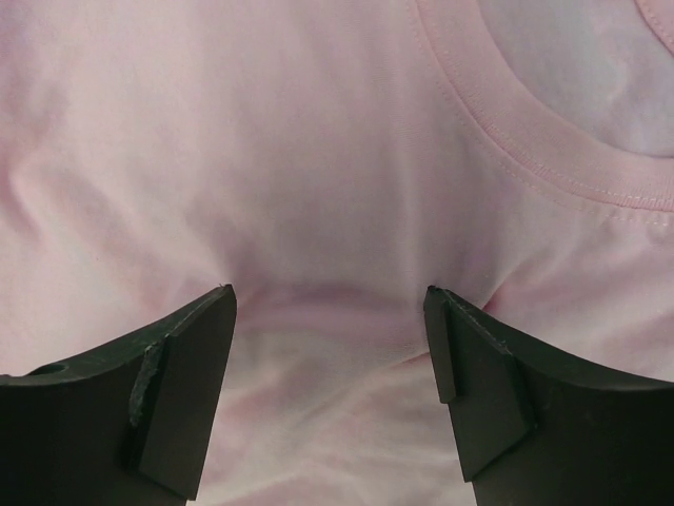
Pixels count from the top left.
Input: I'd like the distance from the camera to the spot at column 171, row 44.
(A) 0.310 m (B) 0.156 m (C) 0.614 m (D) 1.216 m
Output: (B)
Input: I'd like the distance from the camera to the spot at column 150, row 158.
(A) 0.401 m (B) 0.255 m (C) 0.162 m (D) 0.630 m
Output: (C)
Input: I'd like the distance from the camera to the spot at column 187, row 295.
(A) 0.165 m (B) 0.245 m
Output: (A)
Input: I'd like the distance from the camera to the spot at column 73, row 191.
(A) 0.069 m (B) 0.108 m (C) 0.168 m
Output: (C)
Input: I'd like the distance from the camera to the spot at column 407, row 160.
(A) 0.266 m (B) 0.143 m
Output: (B)
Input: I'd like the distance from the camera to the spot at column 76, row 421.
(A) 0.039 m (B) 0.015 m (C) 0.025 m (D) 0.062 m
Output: (D)
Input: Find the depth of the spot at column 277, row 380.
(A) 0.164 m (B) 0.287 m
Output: (A)
